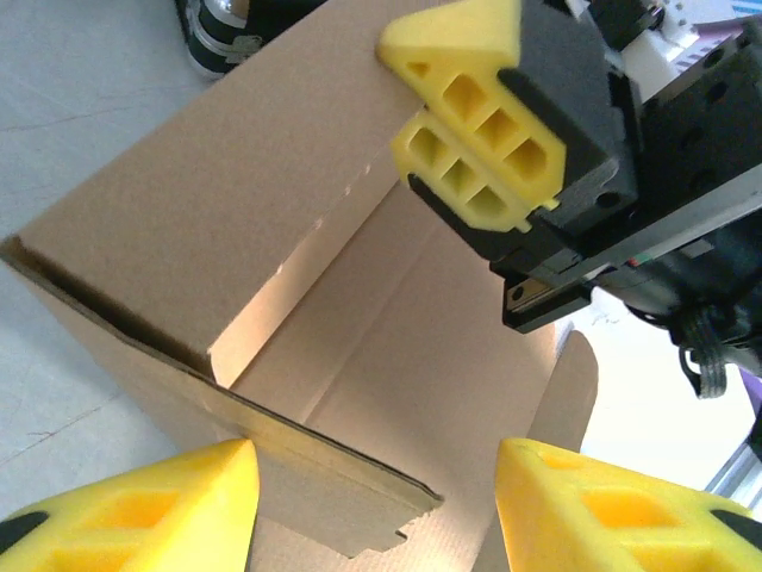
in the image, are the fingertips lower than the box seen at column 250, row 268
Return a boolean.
true
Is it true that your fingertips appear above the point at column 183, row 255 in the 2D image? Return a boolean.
false
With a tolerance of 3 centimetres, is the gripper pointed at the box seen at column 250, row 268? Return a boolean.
false
